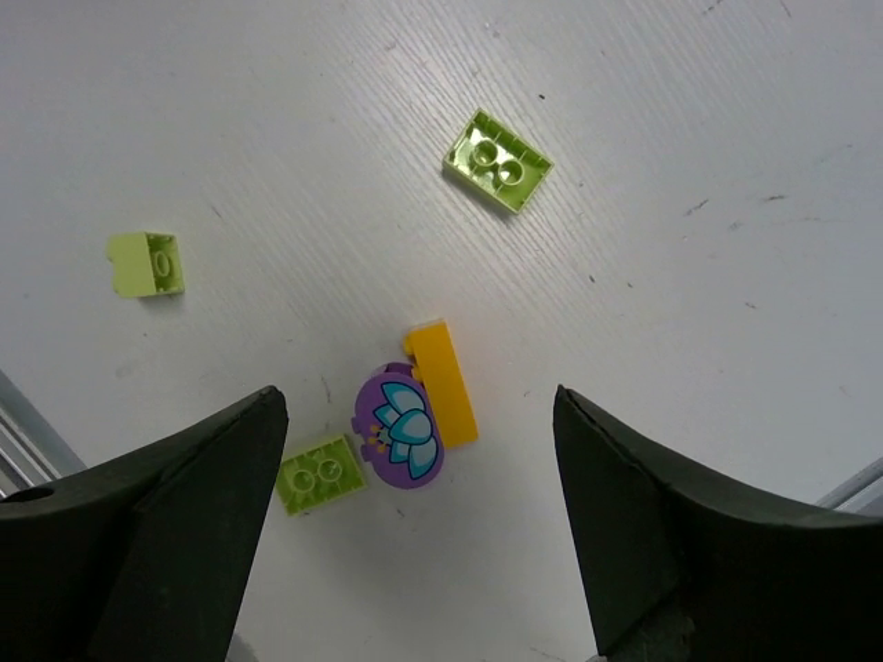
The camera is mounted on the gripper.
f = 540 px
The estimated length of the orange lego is 0.065m.
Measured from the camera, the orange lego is 0.276m away.
